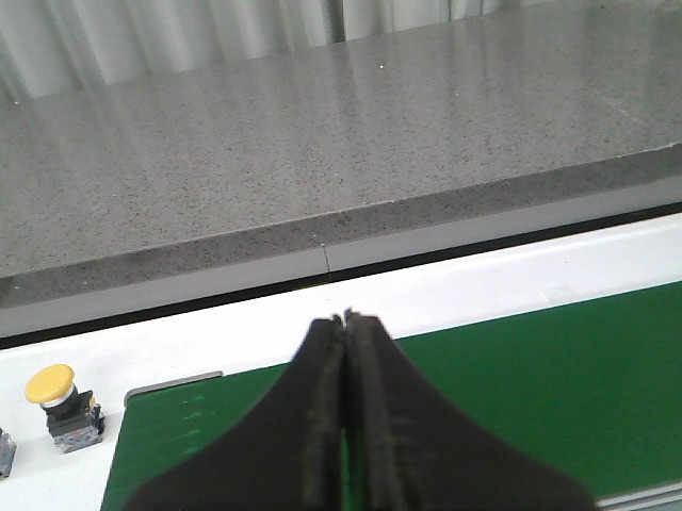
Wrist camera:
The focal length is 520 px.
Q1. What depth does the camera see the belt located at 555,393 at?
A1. 36.1 cm

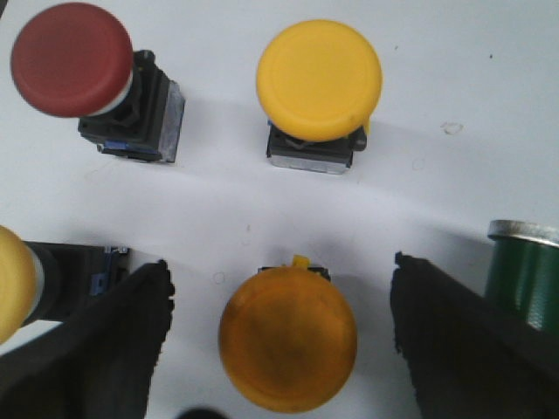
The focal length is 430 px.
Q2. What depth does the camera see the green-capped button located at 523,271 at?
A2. 12.3 cm

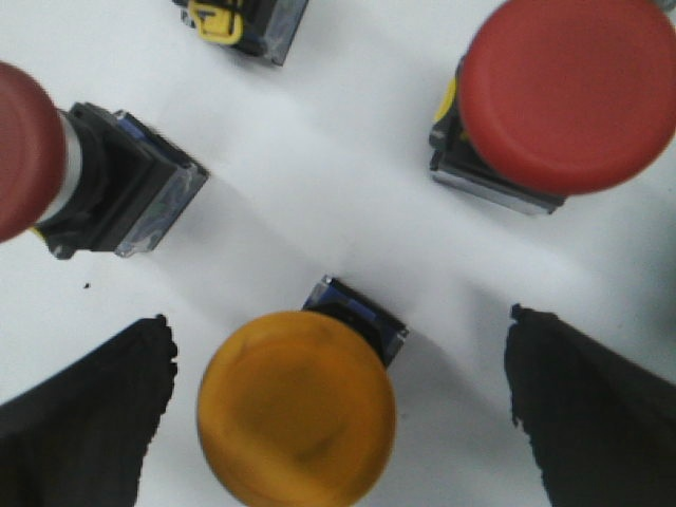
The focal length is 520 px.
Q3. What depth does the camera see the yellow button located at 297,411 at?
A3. 9.5 cm

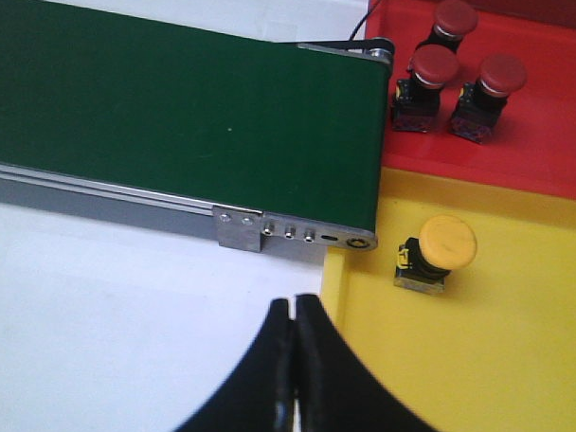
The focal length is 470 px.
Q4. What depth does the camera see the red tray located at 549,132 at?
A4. 44.0 cm

